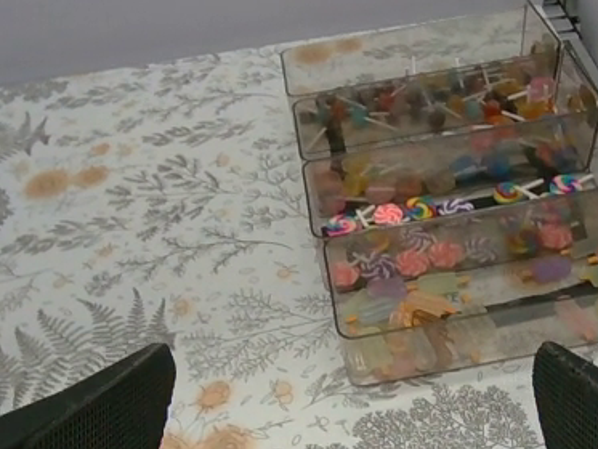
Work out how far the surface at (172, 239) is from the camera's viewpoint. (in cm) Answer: 51.6
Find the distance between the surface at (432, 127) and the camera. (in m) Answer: 0.556
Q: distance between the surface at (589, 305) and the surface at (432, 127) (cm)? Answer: 24.5
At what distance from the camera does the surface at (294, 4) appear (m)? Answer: 0.697
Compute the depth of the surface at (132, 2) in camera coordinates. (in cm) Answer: 69.5
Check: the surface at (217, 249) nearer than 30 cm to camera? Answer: No.
